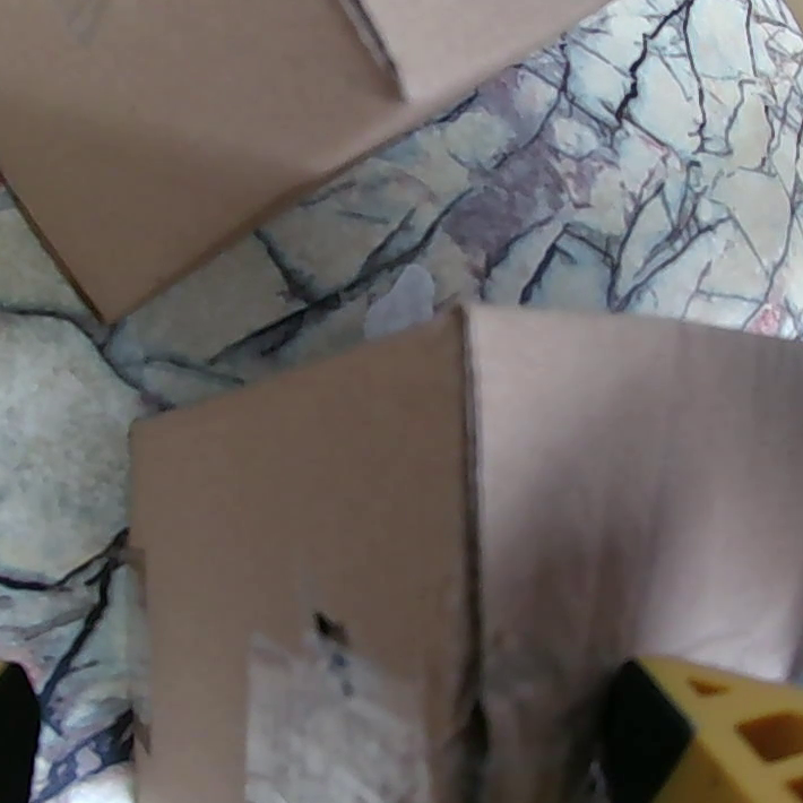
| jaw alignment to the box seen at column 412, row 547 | 0.6 in right, 1.1 in up |
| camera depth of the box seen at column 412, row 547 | 3.1 in |
